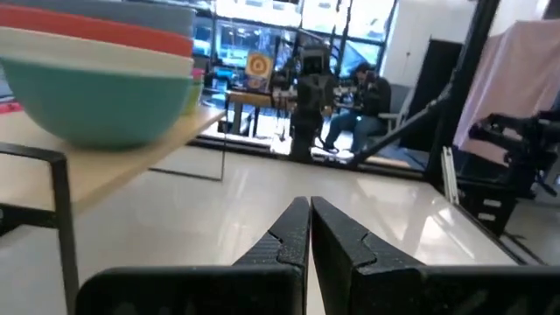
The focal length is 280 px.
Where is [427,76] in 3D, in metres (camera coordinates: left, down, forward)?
(-1.944, -1.126, 3.773)

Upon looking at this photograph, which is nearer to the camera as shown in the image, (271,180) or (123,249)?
(123,249)

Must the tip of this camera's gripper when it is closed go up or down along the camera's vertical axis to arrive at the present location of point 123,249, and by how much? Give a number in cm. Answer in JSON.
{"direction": "down", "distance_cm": 9.7}

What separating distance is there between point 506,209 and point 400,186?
34.3cm

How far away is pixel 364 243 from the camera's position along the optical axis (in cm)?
6.8

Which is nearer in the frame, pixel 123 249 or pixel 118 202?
pixel 123 249

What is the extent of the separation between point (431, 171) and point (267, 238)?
32.57 inches

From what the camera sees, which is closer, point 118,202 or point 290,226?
point 290,226

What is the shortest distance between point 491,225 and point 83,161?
995 millimetres

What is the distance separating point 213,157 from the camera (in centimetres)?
75.4

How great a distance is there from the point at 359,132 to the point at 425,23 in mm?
1777

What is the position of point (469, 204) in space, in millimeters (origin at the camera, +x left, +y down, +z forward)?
(-545, 128, 818)

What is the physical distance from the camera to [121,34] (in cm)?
21.4

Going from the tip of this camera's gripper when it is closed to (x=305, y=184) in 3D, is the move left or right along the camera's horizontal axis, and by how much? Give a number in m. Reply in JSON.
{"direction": "right", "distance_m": 0.045}

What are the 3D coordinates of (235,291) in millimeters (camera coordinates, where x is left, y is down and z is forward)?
(6, 17, 36)

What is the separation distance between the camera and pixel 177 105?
0.945ft

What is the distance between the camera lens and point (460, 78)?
0.707 m

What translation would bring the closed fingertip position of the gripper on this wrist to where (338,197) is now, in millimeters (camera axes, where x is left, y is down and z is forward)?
(-112, 62, 514)

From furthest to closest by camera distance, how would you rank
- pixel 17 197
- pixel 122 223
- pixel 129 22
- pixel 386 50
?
pixel 386 50 → pixel 122 223 → pixel 129 22 → pixel 17 197

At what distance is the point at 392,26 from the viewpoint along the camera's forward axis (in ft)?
12.524

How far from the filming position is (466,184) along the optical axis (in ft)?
2.650

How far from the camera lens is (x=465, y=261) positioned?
0.457 metres

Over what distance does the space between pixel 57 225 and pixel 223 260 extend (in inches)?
9.29

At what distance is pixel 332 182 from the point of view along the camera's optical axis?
0.707 metres

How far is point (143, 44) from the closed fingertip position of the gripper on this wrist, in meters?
0.204

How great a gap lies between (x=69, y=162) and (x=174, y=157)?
49.2 cm

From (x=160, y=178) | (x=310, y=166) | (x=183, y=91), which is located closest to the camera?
(x=183, y=91)
